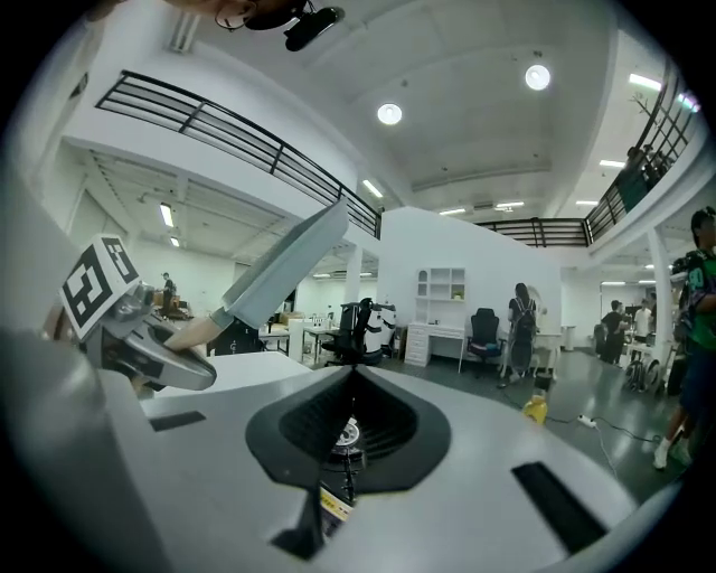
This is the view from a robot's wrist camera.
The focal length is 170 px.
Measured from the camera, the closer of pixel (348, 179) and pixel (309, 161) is pixel (309, 161).
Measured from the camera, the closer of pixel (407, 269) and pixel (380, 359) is pixel (380, 359).
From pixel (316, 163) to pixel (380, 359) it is 4.19 m.
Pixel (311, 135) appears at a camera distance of 3.12 m.
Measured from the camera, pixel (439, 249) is 3.35 m away.
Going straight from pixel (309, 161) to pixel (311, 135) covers 0.99 m.
